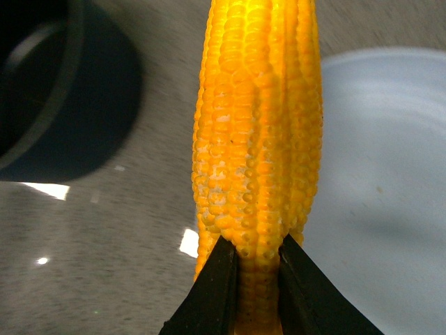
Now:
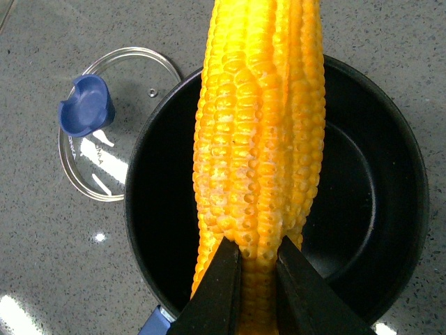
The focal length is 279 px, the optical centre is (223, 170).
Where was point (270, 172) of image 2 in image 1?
moved
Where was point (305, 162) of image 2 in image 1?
moved
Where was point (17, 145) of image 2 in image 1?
out of view
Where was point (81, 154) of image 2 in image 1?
out of view
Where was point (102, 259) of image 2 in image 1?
out of view
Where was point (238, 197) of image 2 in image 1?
moved
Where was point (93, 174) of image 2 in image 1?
out of view
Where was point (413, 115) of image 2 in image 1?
[163, 17]
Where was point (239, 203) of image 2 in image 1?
moved
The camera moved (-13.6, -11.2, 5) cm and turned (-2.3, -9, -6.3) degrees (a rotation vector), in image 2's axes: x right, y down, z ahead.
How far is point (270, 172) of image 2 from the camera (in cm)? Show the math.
Match in image 1: it moved, so can't triangulate
Depth by eye ≈ 8.6 cm
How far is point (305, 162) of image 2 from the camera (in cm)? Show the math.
Match in image 1: it moved, so can't triangulate
Depth by eye ≈ 9.2 cm
